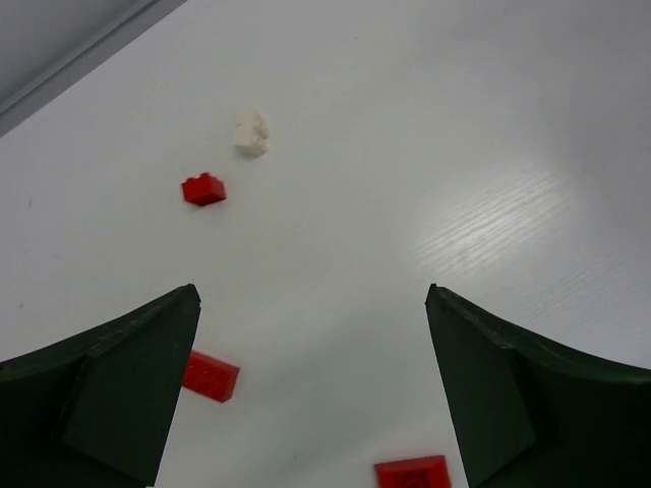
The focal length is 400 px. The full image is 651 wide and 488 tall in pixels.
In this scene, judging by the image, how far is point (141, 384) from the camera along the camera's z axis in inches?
4.10

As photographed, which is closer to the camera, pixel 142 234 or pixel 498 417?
pixel 498 417

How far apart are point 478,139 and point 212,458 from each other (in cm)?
40.0

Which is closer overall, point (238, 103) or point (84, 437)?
point (84, 437)

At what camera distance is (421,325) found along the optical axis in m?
0.36

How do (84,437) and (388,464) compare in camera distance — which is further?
(388,464)

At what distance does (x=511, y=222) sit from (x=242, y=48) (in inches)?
12.99

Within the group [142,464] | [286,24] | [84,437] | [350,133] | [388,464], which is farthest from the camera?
[286,24]

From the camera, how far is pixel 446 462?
34.5cm

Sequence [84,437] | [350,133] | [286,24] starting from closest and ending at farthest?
[84,437]
[350,133]
[286,24]

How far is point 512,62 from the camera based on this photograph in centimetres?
37.0

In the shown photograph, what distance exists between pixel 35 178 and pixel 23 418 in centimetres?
51.3

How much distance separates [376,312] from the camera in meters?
0.37

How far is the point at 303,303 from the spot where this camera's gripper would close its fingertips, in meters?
0.24

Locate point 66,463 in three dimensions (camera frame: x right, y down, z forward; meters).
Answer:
(-0.050, 0.042, 0.075)

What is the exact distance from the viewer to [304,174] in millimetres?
401

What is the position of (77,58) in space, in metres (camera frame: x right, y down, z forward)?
(-0.309, -0.229, 0.484)

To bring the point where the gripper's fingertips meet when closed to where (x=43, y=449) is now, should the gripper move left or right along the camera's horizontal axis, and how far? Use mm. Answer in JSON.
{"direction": "left", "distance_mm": 43}

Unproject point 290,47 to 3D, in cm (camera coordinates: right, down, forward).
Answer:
(-4.1, -20.8, 41.8)

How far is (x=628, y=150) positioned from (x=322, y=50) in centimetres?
30.0

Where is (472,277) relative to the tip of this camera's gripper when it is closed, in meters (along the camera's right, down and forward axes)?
(0.136, 0.011, 0.209)

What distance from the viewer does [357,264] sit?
1.248ft

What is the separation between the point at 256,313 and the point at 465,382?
308 millimetres

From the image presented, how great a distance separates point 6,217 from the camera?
470 mm

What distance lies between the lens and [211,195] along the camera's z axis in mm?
392

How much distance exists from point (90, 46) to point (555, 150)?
1.761ft

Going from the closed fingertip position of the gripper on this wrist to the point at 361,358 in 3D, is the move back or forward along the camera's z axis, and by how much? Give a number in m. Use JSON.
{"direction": "forward", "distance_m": 0.221}
